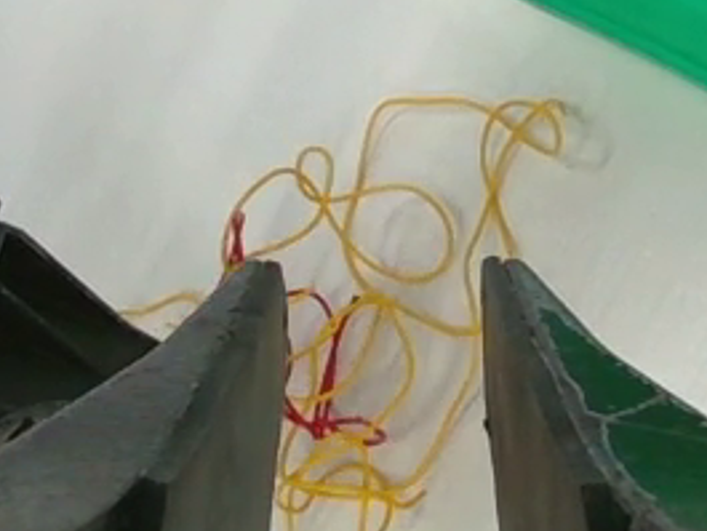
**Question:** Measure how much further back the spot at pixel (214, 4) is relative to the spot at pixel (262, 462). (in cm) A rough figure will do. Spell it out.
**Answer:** thirty-six centimetres

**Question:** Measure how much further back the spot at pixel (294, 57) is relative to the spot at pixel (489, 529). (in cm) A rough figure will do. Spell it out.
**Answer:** ten centimetres

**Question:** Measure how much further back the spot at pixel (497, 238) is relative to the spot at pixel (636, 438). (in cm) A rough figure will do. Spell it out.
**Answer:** twenty-eight centimetres

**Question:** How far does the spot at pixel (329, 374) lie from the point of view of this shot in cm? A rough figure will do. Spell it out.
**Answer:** forty centimetres

